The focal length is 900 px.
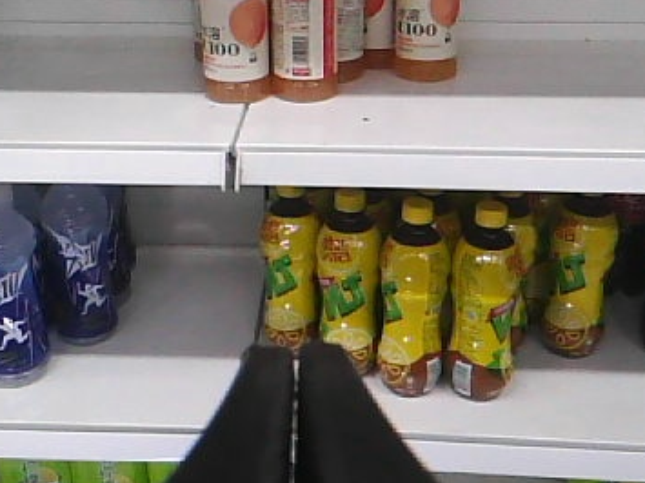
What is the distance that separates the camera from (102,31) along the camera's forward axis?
3.388ft

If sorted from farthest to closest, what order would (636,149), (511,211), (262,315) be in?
(262,315)
(511,211)
(636,149)

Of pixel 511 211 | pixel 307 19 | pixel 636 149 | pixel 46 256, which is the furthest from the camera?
pixel 46 256

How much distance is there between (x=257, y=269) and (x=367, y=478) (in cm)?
105.6

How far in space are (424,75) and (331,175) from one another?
20.2 centimetres

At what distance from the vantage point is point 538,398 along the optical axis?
0.918 m

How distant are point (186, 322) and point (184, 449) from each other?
0.191 meters

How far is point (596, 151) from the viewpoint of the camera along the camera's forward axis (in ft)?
2.393

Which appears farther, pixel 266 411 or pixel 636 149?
pixel 636 149

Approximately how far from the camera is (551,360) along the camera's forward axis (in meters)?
0.973

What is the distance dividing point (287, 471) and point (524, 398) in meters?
0.860

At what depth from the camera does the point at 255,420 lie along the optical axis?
9.5 centimetres

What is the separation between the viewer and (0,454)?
894 millimetres

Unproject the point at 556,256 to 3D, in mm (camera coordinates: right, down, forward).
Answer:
(239, 15, 933)

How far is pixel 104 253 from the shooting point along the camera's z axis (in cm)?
98.7

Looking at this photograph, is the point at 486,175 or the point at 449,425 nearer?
the point at 486,175

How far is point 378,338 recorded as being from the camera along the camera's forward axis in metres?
0.942

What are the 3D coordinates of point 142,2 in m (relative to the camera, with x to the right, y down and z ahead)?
(-0.209, -0.277, 1.023)

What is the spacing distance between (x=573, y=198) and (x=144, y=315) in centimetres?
49.8

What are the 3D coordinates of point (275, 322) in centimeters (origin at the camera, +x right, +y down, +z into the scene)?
(-5.1, 8.6, 96.3)

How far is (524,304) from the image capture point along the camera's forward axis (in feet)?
3.126

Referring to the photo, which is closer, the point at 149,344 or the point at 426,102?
the point at 426,102

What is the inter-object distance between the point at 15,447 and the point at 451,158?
0.511 meters
